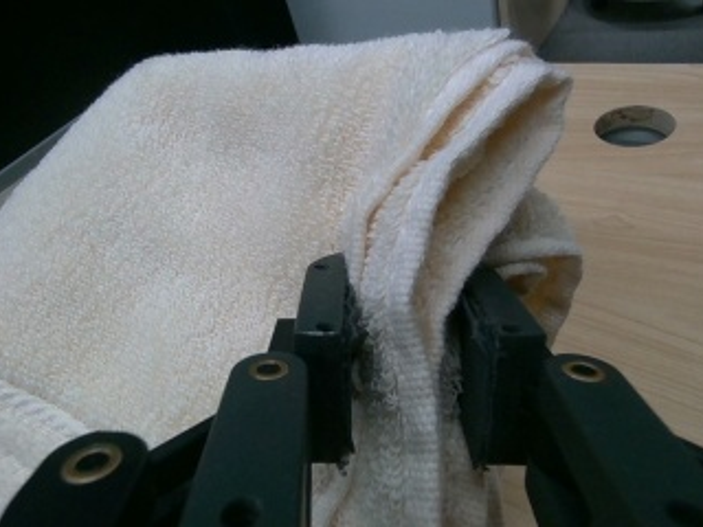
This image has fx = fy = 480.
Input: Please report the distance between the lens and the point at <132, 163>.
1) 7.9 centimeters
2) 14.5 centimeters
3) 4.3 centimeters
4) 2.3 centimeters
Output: 2
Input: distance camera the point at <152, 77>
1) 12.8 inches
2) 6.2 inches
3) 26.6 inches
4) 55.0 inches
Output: 2
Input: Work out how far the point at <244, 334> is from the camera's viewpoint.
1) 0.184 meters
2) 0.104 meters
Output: 2
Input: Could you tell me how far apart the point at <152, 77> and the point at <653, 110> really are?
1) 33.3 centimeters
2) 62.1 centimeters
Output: 1
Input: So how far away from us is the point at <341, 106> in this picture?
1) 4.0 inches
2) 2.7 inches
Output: 1
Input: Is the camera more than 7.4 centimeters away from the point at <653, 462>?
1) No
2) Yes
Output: 1
